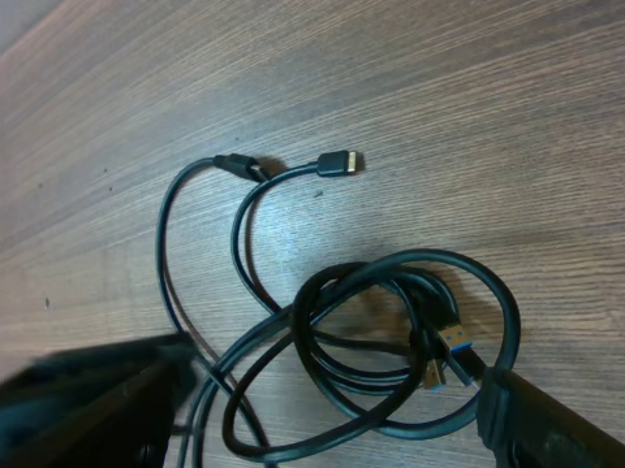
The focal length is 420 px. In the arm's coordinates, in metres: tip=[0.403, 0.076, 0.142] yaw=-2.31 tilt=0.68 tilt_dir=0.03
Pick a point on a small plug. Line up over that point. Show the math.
Small plug: at (335, 163)
Where the gripper would land: (472, 308)
Error right in the image ≈ -0.080 m
Error up in the image ≈ 0.085 m
Image right, in the arm's axes = (cos(yaw), sin(yaw)) = (cos(-2.31), sin(-2.31)) = (-0.674, -0.739)
Image up, in the arm's axes = (-sin(yaw), cos(yaw)) = (0.739, -0.674)
Move = error right · image right + error up · image up = -0.080 · (-0.674, -0.739) + 0.085 · (0.739, -0.674) = (0.117, 0.002) m
Goal = tip + move = (0.403, 0.076) + (0.117, 0.002) = (0.520, 0.078) m
Length of the move = √(0.117² + 0.002²) = 0.117 m
Lined up before moving (within 0.02 m)? 0.117 ≥ 0.02, so no
